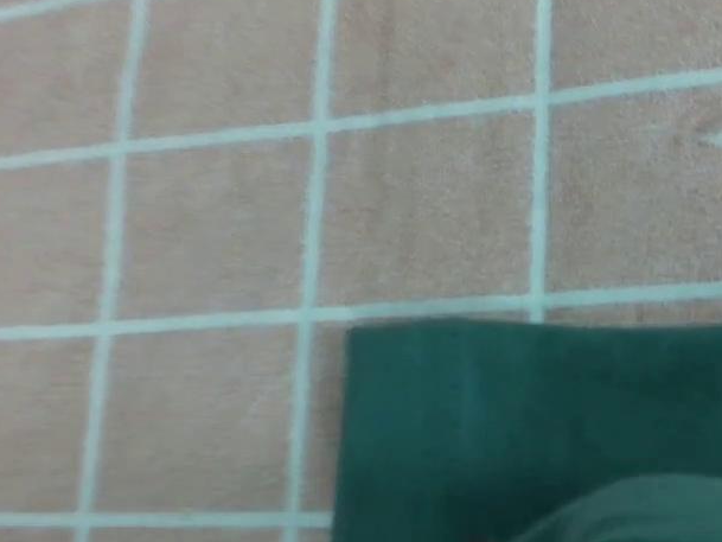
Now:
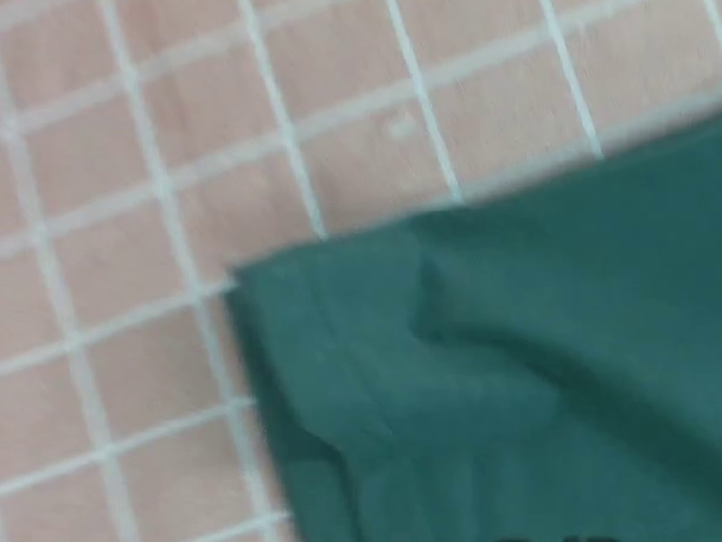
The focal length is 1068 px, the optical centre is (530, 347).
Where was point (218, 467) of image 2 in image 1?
out of view
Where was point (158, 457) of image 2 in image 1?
out of view
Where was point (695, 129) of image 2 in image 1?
out of view
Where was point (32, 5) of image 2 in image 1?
out of view
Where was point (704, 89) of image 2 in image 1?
out of view
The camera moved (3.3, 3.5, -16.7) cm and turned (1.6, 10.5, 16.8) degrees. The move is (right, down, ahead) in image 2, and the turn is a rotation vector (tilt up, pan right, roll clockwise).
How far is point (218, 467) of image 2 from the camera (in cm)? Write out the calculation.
Match in image 1: out of view, so can't triangulate
Depth by eye ≈ 35.9 cm
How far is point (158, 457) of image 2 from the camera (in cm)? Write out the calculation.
Match in image 1: out of view, so can't triangulate
Depth by eye ≈ 36.4 cm
